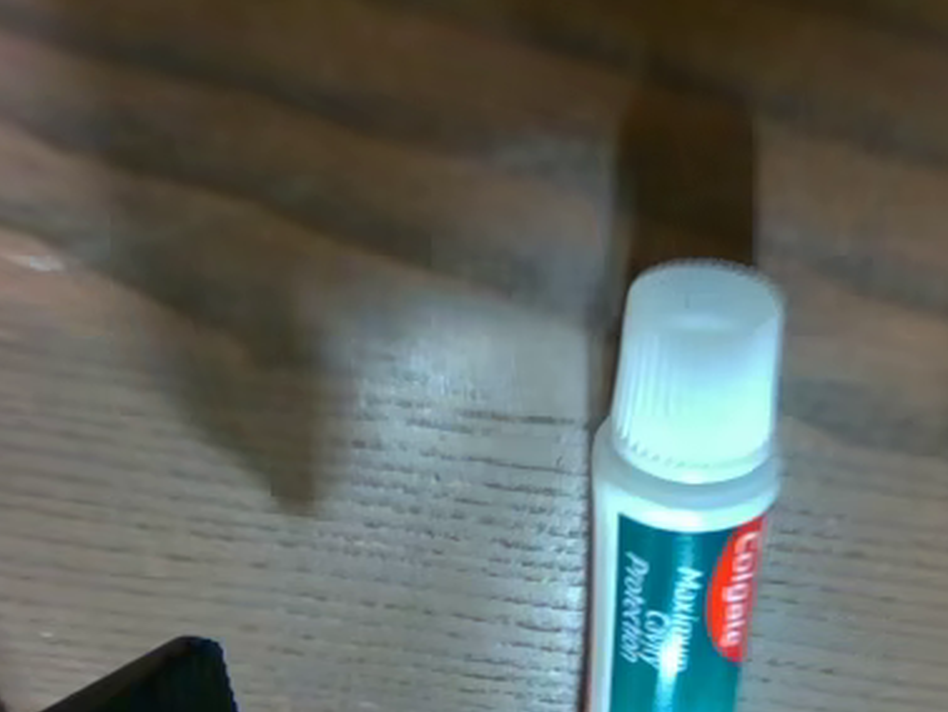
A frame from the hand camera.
### The green label near [683, 607] left of the gripper?
No.

### From the fingertips, how would one move along the gripper's axes to arrive at the bottle near [683, 445] in inches? A rough figure will do. Tell me briefly.
Approximately 0 inches right, 1 inch up and 0 inches forward.

